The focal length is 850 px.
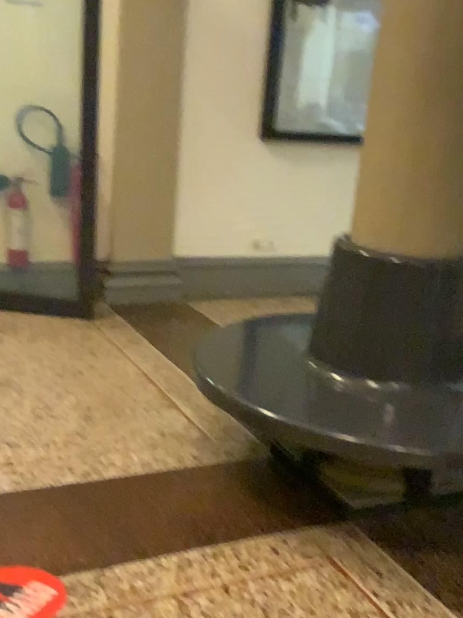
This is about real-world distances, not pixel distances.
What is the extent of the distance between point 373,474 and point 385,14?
4.83 feet

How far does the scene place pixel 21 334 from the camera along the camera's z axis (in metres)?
4.40

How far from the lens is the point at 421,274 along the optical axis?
2676 millimetres

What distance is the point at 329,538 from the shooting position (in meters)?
2.65

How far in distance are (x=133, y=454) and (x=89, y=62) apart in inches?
87.3

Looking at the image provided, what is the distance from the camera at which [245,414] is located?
2.56 metres

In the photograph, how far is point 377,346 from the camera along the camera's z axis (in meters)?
2.72

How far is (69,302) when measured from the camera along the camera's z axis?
4796 millimetres

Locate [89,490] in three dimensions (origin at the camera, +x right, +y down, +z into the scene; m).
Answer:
(-0.48, 0.61, 2.83)

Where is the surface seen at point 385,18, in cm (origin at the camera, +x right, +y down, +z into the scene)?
(46, -86, 259)

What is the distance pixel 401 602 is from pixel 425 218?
115cm

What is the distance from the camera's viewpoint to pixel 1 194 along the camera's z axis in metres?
4.82

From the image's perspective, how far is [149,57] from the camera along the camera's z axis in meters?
5.01

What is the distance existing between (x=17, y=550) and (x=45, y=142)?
9.60 ft

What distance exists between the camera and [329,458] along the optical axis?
2.96 metres

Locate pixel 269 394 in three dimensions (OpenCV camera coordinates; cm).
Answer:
(12, 26, 262)
